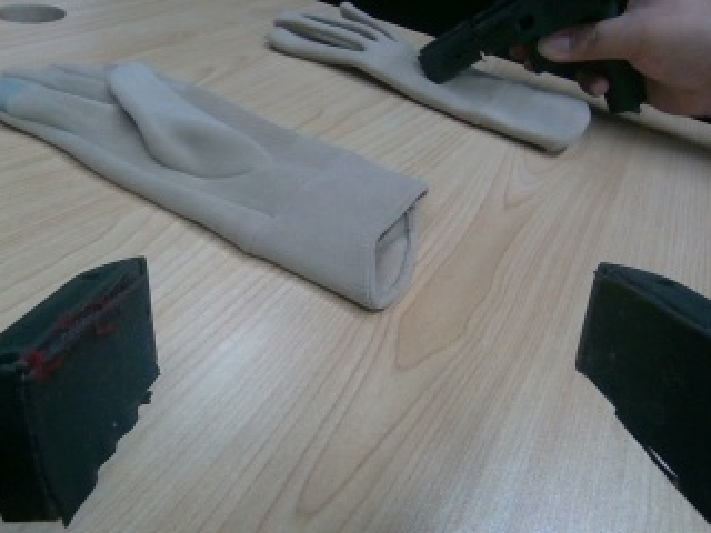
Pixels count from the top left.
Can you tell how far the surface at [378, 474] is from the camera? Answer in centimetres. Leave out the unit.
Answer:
13.5
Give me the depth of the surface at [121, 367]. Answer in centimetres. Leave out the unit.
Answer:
8.0
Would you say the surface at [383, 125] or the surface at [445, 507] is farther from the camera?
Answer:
surface at [383, 125]
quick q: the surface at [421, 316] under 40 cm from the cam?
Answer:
Yes.
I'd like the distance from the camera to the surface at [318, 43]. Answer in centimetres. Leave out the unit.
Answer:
37.7
